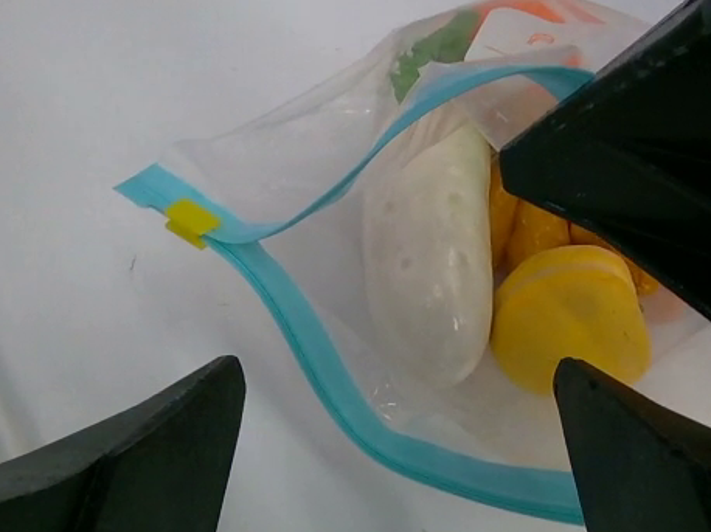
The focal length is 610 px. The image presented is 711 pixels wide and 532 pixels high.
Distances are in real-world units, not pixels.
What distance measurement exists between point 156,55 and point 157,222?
0.12 metres

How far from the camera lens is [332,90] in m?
0.37

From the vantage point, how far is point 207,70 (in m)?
0.38

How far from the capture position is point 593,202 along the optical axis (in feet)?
0.41

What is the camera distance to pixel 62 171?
335 mm

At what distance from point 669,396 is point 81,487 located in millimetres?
266

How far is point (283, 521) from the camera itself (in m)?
0.24

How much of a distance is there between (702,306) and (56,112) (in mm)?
351

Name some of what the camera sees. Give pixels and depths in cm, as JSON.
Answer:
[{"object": "white radish", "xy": [426, 256], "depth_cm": 21.5}]

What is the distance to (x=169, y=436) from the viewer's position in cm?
10.6

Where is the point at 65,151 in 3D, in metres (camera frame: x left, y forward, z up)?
(0.154, 0.342, 0.061)

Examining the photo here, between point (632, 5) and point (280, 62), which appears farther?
point (632, 5)

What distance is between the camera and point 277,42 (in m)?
0.39

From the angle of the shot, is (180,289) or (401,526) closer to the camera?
(401,526)

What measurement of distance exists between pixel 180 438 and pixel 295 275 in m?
0.20

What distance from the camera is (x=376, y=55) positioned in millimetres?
384

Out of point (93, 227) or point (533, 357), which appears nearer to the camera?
point (533, 357)

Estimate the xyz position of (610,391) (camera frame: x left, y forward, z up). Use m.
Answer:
(-0.051, 0.115, -0.025)
